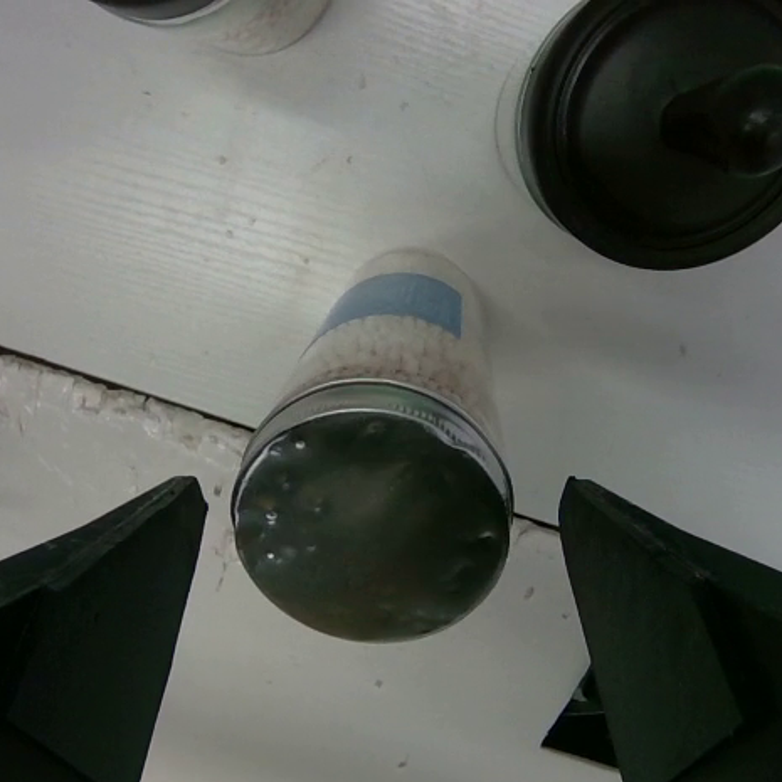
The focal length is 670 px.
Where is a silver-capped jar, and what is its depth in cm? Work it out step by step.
Location: (372, 535)
Edges: (240, 473), (499, 429)
Span in the image = √((499 − 240)² + (473 − 429)²) = 263 px
True span ≈ 5.4 cm
Depth = focal length × true span ÷ span in the image = 670 × 5.4 ÷ 263 = 13.8 cm
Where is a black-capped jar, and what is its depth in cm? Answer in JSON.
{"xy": [683, 126], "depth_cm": 11.7}
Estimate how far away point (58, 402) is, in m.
0.300
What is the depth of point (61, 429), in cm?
30.5
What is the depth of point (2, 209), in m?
0.266
